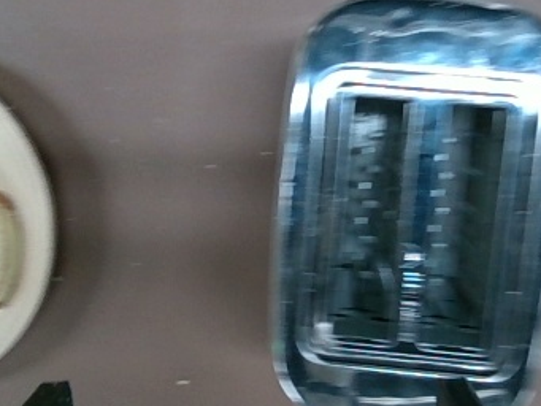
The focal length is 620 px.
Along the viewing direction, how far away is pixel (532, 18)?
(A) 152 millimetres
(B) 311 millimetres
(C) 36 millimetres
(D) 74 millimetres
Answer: (B) 311 millimetres
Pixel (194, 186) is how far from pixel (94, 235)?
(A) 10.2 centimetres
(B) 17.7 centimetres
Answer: (A) 10.2 centimetres
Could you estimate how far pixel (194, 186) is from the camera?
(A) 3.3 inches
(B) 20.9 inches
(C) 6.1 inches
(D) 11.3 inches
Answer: (B) 20.9 inches
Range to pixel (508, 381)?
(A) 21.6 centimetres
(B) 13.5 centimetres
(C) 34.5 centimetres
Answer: (C) 34.5 centimetres
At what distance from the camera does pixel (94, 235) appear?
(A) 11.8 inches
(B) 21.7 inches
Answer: (B) 21.7 inches
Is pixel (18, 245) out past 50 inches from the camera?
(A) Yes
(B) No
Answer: (B) No
